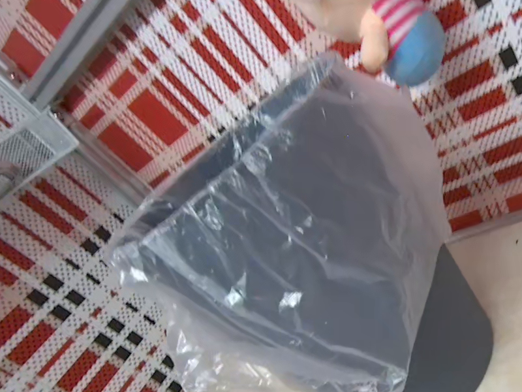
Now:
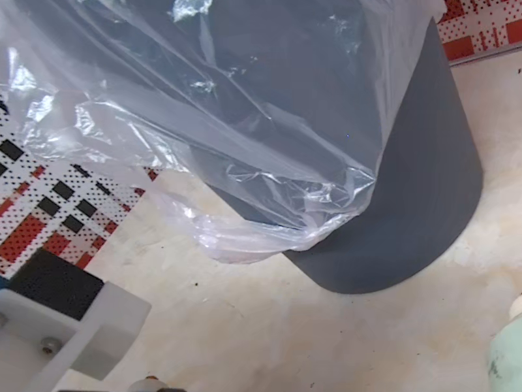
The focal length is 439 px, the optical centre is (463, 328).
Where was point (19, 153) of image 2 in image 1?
[139, 340]
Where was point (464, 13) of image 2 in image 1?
[471, 194]
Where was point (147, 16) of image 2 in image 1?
[264, 314]
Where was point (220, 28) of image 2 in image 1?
[304, 309]
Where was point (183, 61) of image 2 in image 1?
[284, 333]
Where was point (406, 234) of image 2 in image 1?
out of view
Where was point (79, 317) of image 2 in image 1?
moved
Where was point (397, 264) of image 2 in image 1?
out of view
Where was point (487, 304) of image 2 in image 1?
out of view
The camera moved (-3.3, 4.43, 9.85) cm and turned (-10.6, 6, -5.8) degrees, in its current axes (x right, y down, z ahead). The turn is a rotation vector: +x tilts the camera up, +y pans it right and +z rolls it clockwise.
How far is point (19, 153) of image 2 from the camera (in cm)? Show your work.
Match in image 1: (139, 340)
Lens distortion: small, but non-square pixels can throw off triangulation
Depth ≈ 61.0 cm
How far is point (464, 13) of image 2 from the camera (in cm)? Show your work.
Match in image 1: (471, 194)
Lens distortion: small, but non-square pixels can throw off triangulation
Depth ≈ 53.5 cm
